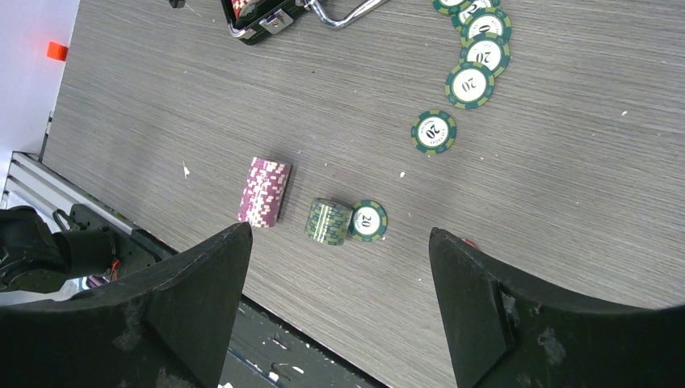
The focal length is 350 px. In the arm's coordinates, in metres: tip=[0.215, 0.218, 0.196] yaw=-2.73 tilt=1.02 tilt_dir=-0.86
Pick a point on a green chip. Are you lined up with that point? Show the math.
Green chip: at (434, 128)
Going straight down, the gripper lands at: (428, 226)
Offset right in the image ≈ 0.008 m
Offset up in the image ≈ 0.087 m
Image right, in the arm's axes = (cos(yaw), sin(yaw)) = (cos(-2.73), sin(-2.73)) = (-0.916, -0.400)
Image up, in the arm's axes = (-sin(yaw), cos(yaw)) = (0.400, -0.916)
Move = offset right × image right + offset up × image up = 0.008 × (-0.916, -0.400) + 0.087 × (0.400, -0.916) = (0.027, -0.083) m
Goal = tip + move = (0.215, 0.218) + (0.027, -0.083) = (0.242, 0.135) m
Distance to move = √(0.027² + (-0.083)²) = 0.087 m
Lined up (within 0.02 m)? 0.087 ≥ 0.02, so no
